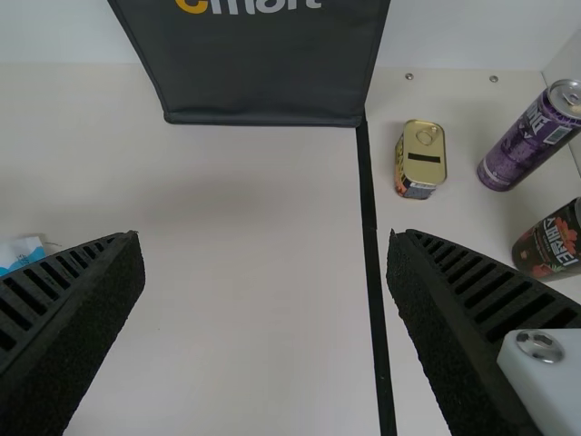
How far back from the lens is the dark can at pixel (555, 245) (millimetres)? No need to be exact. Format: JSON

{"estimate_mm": 377}

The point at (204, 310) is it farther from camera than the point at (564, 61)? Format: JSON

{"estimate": false}

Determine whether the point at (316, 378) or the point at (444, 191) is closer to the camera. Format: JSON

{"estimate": "point at (316, 378)"}

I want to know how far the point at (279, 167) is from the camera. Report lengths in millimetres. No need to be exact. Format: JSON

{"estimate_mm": 506}

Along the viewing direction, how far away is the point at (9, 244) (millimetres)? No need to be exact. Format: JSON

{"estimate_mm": 451}

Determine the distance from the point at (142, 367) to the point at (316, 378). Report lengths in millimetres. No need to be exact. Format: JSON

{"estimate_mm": 193}

